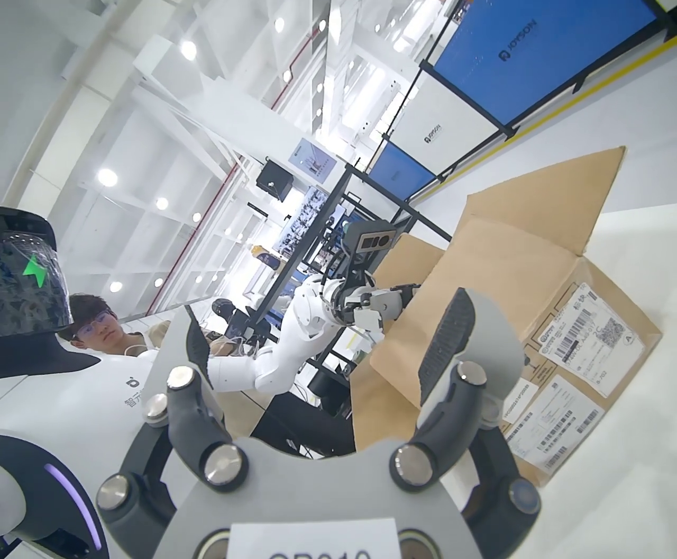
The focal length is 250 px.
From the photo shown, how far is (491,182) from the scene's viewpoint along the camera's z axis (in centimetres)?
232.5

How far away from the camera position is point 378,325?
0.33 metres

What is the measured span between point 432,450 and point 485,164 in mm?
3365

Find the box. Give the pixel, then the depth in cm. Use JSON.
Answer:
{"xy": [570, 297], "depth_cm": 25.4}

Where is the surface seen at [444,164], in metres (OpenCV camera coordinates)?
(1.586, -1.638, 3.567)

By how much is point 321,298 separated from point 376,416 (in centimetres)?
20.5

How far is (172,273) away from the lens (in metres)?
5.96

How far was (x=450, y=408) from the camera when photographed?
0.233ft

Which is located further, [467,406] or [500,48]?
[500,48]

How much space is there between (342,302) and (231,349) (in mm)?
881

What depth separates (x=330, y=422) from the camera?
1.05 meters

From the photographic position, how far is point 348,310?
370 millimetres

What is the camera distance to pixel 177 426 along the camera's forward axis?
65mm

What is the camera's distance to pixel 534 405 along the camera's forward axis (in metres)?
0.27

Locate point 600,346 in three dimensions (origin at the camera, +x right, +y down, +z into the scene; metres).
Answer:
(0.296, 0.072, 0.264)

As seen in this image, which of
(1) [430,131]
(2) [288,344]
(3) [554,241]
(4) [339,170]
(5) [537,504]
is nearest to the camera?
(5) [537,504]

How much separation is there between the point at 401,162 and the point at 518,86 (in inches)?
74.79

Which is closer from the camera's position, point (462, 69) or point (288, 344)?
point (288, 344)
